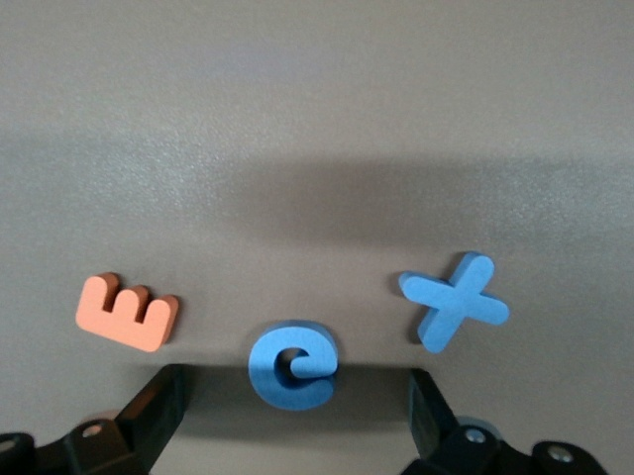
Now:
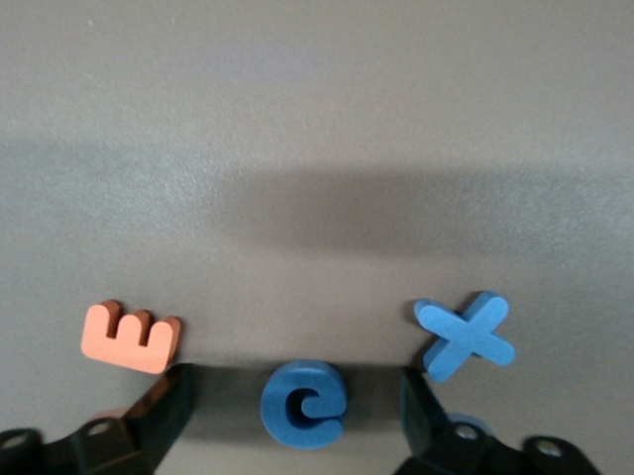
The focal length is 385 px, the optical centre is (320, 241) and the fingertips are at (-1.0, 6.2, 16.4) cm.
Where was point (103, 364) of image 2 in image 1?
[98, 338]
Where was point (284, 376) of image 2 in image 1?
[273, 334]
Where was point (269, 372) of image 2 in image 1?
[259, 335]
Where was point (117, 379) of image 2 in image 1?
[111, 360]
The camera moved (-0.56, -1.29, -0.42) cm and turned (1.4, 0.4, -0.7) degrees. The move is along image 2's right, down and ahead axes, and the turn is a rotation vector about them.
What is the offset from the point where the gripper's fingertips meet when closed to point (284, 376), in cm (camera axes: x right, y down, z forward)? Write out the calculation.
Match in image 1: (273, 334)
Lens distortion: small
Corrected for the turn = (273, 334) rotated by (-1.4, -0.4, 0.7) degrees = (269, 344)
Disparity in y = 344 - 376 = -32 px
Pixels from centre = 344 - 241 = 103 px
Depth = (focal length * move down - pixels from centre * move ahead) / disparity = (385 * (-1.29) - 103 * (-0.42)) / (-32) = (-496.65 - (-43.26)) / (-32) = -453.39 / (-32) = 14.2 cm
Right of the camera = (x - centre x) * depth / focal length = (284 - 320) * 14.2 / 385 = -1.3 cm
Down from the camera = (y - centre y) * depth / focal length = (376 - 241) * 14.2 / 385 = 5.0 cm
Offset = (right, down, depth) - fingertips = (-1.3, 5.0, 14.2) - (-1.0, 6.2, 16.4) = (-0.3, -1.2, -2.2) cm
Between the fingers? maybe
